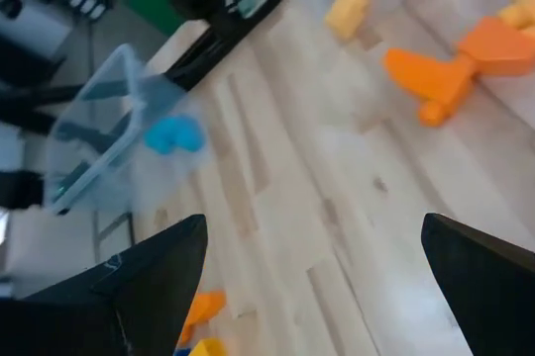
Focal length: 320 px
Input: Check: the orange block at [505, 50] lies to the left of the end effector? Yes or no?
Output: no
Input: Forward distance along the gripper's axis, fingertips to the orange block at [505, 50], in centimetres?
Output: Still 21.8 cm.
